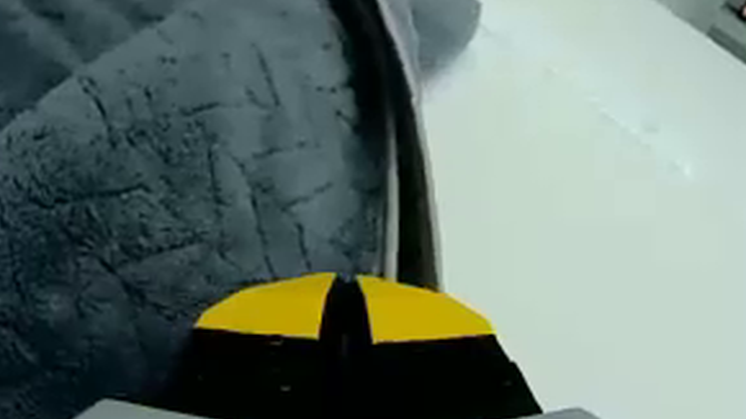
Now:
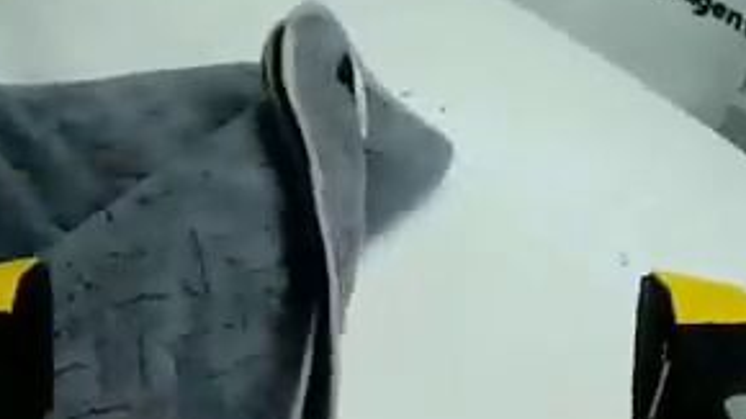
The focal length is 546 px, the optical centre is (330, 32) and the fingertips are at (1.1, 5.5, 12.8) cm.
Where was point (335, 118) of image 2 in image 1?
out of view
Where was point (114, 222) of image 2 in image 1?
[165, 35]
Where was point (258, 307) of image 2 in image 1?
[330, 129]
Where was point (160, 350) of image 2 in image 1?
[233, 168]
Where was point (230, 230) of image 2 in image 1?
[291, 44]
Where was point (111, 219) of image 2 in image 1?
[161, 33]
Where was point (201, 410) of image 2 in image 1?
[283, 243]
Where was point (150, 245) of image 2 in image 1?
[209, 53]
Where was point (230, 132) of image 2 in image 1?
out of view
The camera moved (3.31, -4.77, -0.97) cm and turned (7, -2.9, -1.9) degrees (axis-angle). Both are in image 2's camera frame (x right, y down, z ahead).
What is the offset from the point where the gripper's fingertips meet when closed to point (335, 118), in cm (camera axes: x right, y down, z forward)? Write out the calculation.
In image 1: out of view, so can't triangulate
Depth ≈ 26.9 cm
Right of the camera = (x - centre x) · depth / focal length = (335 - 330) · 26.9 / 546 = 0.2 cm
Down from the camera = (y - centre y) · depth / focal length = (118 - 32) · 26.9 / 546 = 4.2 cm
From the fingertips = (right, down, depth) - fingertips = (0.2, 4.2, 26.9) - (1.1, 5.5, 12.8) = (-0.9, -1.3, 14.1) cm
Between the fingers? no
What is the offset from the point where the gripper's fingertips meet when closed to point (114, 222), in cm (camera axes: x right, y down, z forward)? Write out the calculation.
In image 1: (165, 35)
Lens distortion: too large to triangulate
Depth ≈ 17.3 cm
Right of the camera ≈ -7.6 cm
Down from the camera ≈ 6.7 cm
From the fingertips = (right, down, depth) - fingertips = (-7.6, 6.7, 17.3) - (1.1, 5.5, 12.8) = (-8.7, 1.2, 4.5) cm
Between the fingers? no
